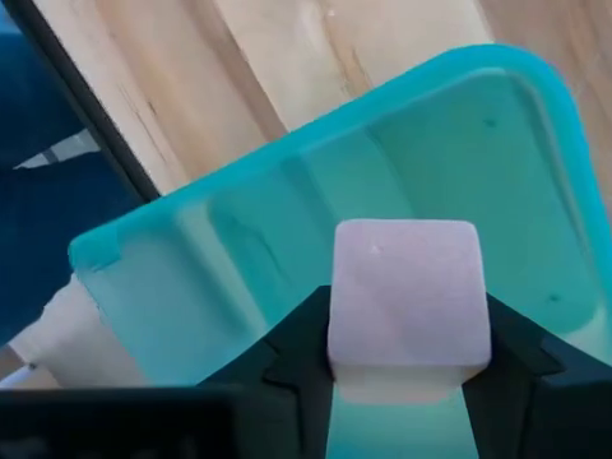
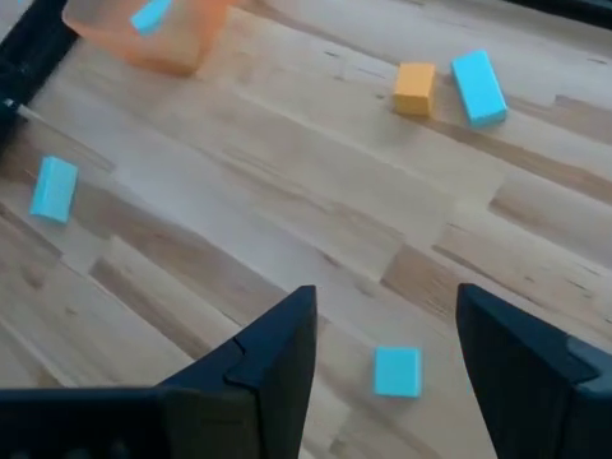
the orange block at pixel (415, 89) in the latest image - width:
33mm
